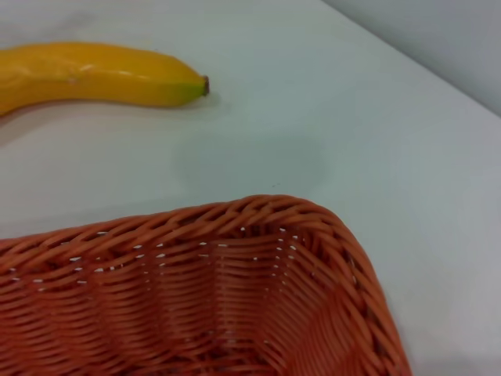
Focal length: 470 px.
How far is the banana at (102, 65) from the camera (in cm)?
27.2
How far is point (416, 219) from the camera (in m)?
0.28
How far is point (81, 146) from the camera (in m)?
0.30
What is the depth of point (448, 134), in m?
0.31
